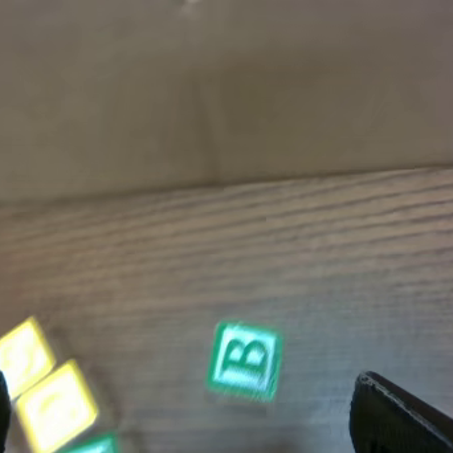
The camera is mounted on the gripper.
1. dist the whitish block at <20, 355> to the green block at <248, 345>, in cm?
11 centimeters
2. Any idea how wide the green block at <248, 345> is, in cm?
3 centimeters
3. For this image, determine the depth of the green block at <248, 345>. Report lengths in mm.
186 millimeters
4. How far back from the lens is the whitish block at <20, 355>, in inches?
8 inches
